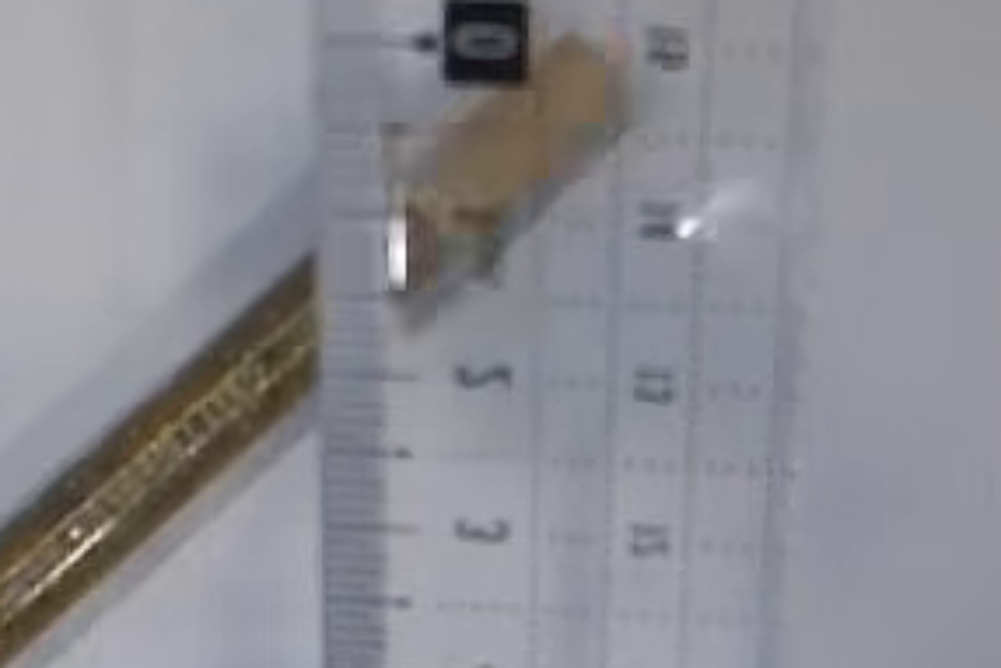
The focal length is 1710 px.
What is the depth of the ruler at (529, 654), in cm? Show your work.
Real span ≈ 2.9 cm
Edge pixels: (327, 654), (775, 654)
Span in pixels = 775 - 327 = 448 px
Depth = focal length * real span / span in pixels = 1710 * 2.9 / 448 = 11.1 cm
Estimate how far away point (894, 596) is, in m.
0.250
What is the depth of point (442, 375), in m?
0.106
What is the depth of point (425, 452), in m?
0.107
